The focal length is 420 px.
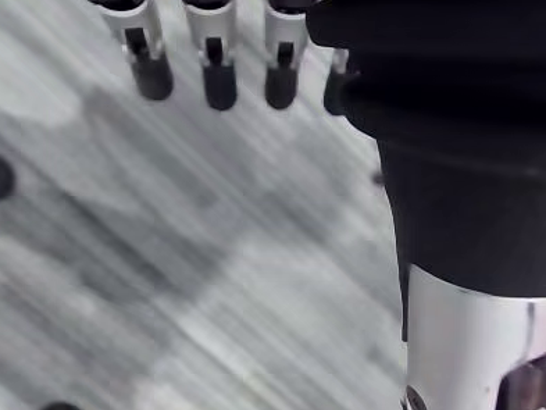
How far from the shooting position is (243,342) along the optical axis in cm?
59.8

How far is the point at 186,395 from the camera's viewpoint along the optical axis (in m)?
0.575

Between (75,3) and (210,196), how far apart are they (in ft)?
1.051

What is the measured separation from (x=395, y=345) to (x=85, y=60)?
0.611 meters

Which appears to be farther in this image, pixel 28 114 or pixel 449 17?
pixel 28 114

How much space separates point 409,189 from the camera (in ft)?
0.225

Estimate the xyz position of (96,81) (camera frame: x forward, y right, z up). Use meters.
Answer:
(0.555, -0.240, 0.168)

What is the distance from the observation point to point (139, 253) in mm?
562

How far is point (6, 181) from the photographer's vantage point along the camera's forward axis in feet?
1.712

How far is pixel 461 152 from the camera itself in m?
0.057

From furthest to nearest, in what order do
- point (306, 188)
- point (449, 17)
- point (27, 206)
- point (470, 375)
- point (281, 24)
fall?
1. point (306, 188)
2. point (27, 206)
3. point (281, 24)
4. point (470, 375)
5. point (449, 17)

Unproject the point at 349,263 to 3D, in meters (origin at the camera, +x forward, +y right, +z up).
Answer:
(0.644, 0.115, -0.088)

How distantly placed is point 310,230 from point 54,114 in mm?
388

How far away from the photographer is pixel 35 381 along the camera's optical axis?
0.524 meters

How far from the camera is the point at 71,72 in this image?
1.795 feet

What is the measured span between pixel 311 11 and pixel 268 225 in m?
0.547

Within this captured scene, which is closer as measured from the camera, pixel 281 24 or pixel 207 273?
pixel 281 24

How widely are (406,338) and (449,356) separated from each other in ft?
0.052

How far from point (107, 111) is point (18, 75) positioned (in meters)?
0.119

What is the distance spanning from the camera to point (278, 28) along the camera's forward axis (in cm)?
14.5

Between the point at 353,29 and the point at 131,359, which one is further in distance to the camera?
the point at 131,359

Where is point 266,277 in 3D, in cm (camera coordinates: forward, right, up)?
(60.9, -1.1, -10.4)

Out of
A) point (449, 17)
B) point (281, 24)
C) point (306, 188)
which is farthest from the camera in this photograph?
point (306, 188)
